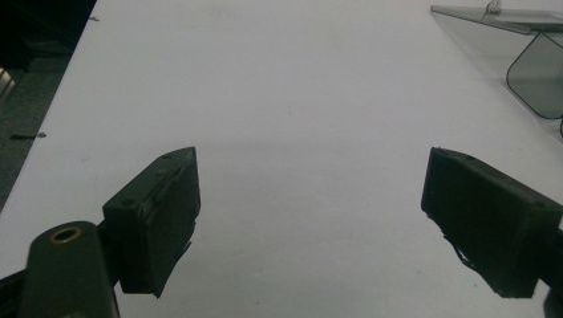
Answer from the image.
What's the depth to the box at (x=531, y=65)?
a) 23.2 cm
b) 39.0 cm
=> a)
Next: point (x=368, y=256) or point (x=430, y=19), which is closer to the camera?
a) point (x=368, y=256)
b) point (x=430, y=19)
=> a)
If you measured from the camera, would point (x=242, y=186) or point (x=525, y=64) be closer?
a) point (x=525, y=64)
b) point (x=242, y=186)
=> b)
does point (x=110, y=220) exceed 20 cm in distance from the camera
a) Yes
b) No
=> b)
